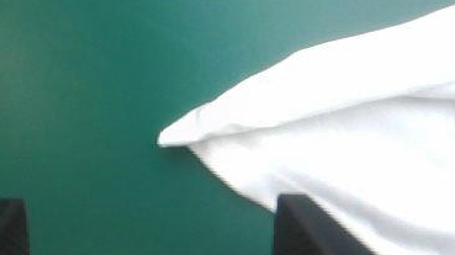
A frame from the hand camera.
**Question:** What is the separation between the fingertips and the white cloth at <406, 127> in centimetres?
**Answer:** ~24.3 centimetres.

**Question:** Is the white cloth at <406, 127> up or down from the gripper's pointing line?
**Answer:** Down.

